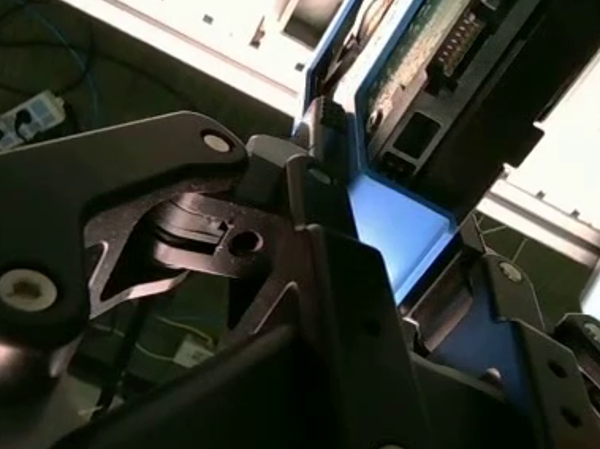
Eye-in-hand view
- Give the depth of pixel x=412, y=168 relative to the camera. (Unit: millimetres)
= 127
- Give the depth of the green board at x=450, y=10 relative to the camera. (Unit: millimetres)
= 123
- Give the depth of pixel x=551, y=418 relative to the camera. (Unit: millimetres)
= 86
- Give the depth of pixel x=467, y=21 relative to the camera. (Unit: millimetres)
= 115
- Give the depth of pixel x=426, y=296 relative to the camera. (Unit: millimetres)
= 134
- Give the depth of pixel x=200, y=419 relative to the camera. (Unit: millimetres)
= 69
